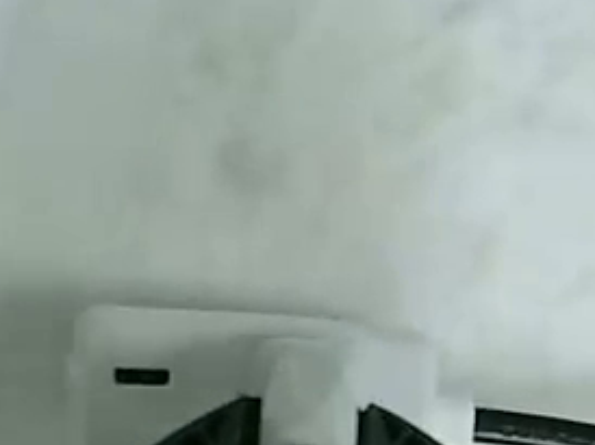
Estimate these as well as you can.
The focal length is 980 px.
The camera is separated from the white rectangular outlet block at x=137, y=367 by 14 centimetres.
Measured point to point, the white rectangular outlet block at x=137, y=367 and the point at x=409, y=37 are 6 centimetres apart.
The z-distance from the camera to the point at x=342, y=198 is 15 centimetres.
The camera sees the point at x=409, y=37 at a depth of 15 centimetres.
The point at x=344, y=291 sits 15 centimetres from the camera.
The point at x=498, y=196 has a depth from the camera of 15 centimetres.
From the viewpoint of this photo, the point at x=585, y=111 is 16 centimetres away.
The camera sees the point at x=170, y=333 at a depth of 14 centimetres.
